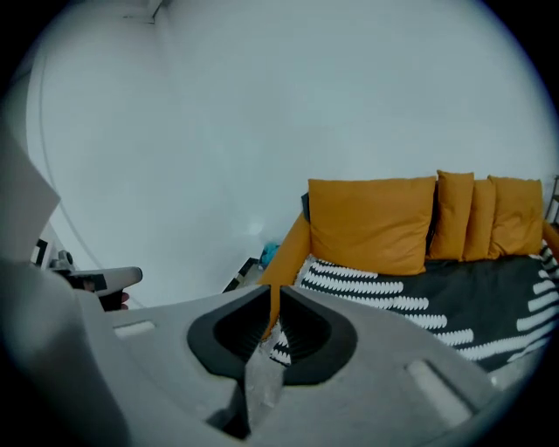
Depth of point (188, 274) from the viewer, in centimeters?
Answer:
76.7 cm
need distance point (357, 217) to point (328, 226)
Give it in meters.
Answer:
0.123 m
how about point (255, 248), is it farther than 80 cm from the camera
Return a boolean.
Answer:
true
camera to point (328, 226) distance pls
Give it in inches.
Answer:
21.0 in
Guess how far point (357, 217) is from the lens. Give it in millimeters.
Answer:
455 mm
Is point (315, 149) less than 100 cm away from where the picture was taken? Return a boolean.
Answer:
true
